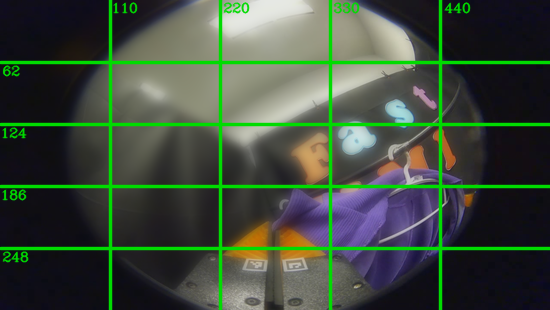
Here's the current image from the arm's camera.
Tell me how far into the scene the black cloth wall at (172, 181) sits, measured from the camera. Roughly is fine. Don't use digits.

thirty-seven centimetres

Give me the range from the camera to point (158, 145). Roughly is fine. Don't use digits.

thirty-seven centimetres

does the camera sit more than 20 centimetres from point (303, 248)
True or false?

false

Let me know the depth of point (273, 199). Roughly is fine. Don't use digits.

eighty-eight centimetres

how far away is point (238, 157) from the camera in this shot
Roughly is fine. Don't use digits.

ninety-three centimetres

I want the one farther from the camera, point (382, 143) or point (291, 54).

point (291, 54)

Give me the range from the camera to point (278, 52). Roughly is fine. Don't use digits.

one hundred twenty-nine centimetres

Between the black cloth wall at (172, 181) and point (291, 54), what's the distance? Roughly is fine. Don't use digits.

two hundred two centimetres

